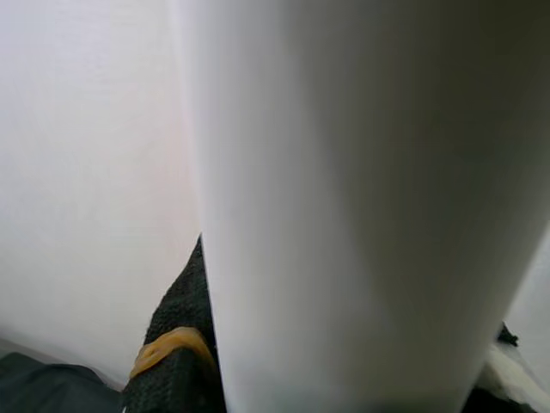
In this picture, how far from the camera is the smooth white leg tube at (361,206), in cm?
5.1 centimeters
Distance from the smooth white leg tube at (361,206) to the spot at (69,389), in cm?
49.7 centimeters
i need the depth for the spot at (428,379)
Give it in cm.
6.4 centimeters
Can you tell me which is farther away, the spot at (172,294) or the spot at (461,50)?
the spot at (172,294)
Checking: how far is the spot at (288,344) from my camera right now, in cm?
6.2 centimeters
